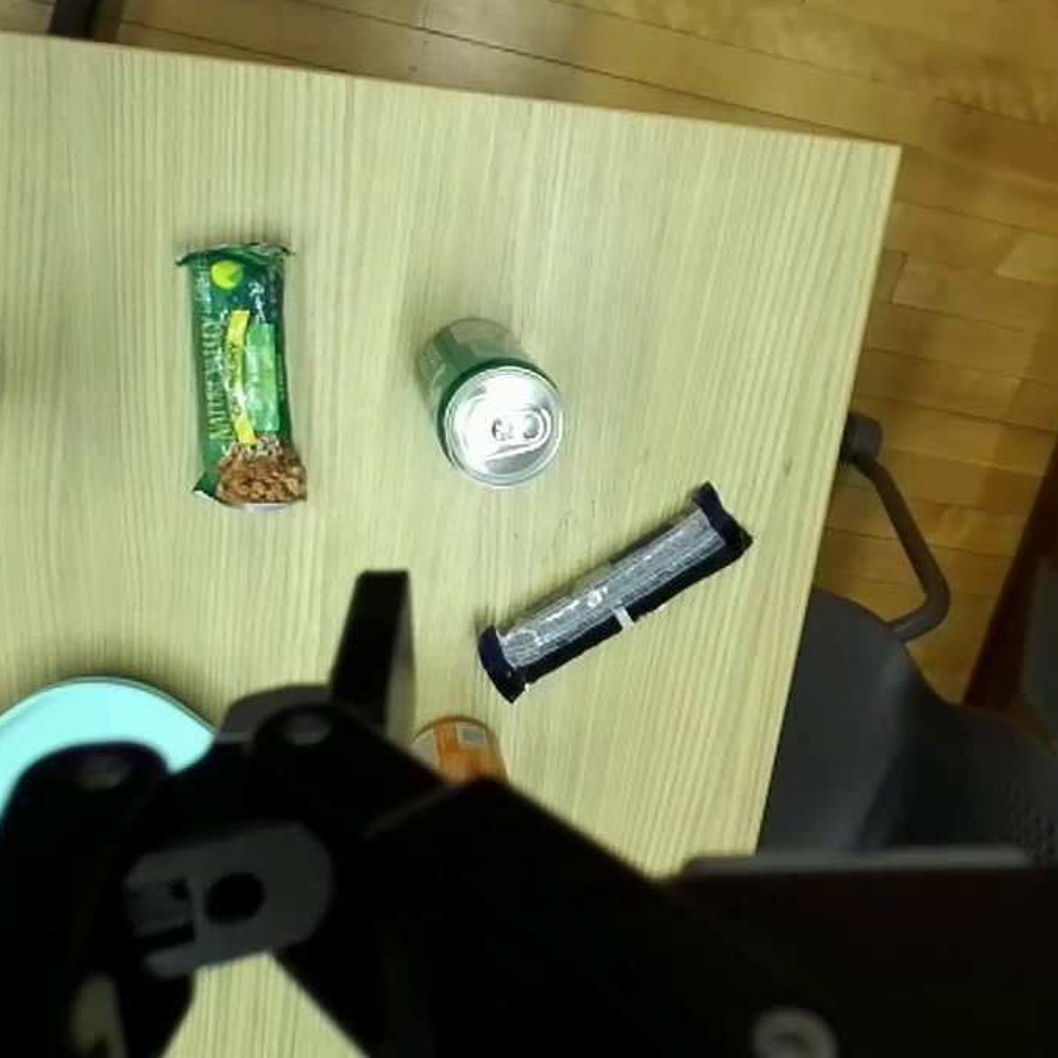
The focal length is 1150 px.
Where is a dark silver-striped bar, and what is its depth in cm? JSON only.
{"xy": [616, 595], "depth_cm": 63.0}
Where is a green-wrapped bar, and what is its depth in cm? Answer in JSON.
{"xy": [240, 377], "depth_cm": 54.5}
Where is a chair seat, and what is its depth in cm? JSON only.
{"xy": [857, 711], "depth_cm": 100.6}
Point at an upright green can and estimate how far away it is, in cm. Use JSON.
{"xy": [499, 421], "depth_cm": 48.6}
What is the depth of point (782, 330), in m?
0.602
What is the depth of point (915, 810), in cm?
99.6
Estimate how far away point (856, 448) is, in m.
1.245
